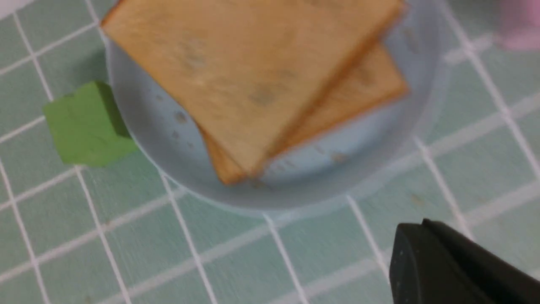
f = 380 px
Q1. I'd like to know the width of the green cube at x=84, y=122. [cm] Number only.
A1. 4.0

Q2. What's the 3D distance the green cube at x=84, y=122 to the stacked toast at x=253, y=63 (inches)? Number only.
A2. 3.9

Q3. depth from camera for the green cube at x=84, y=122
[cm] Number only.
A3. 21.2

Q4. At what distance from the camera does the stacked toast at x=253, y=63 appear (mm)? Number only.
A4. 198

